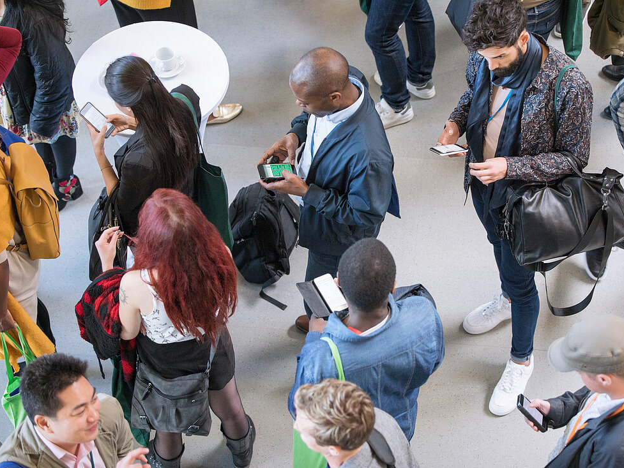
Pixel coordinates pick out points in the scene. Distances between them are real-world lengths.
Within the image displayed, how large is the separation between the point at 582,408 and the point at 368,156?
43.7 inches

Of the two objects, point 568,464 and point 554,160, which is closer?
point 568,464

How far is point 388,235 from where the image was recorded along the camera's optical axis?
11.7 ft

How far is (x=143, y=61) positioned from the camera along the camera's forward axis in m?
2.27

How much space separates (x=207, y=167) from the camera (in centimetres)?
254

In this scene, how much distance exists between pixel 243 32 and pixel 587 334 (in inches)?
167

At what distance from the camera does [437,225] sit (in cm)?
359

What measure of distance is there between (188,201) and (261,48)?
3359mm

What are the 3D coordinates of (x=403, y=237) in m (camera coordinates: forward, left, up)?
(3.56, -0.54, -0.02)

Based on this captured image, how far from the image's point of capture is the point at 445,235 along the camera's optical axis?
3539mm

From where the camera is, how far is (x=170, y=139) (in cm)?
230

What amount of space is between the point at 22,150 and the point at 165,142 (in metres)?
0.55

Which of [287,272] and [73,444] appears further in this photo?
[287,272]

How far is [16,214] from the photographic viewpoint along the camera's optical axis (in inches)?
90.4

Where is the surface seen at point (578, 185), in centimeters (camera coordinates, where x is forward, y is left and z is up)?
(220, -98, 18)

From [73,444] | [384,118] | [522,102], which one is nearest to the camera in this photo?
[73,444]

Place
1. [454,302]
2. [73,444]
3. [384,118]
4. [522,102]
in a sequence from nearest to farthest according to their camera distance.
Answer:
1. [73,444]
2. [522,102]
3. [454,302]
4. [384,118]

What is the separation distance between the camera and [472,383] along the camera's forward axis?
2894mm

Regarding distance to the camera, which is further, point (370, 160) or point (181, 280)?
point (370, 160)

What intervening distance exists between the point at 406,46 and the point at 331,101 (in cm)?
285

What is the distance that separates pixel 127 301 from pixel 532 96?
1.55 meters

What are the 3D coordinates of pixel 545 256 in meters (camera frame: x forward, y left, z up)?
(2.30, -0.90, -0.09)

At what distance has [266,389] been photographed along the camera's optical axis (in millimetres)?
2944
